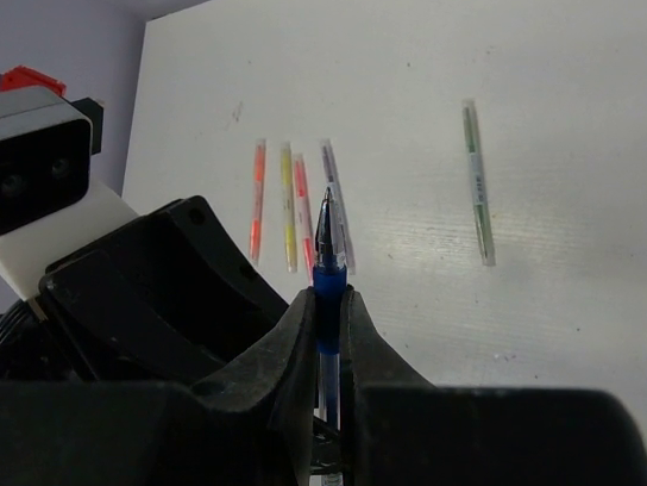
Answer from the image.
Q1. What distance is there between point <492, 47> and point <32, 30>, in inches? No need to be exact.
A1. 25 inches.

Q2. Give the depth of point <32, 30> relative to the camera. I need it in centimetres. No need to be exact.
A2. 67 centimetres.

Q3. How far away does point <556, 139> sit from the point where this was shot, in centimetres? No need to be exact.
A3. 38 centimetres.

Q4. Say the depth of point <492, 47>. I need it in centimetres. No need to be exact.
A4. 42 centimetres.

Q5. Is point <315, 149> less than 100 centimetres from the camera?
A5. Yes.

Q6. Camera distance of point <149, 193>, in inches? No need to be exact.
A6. 28 inches.

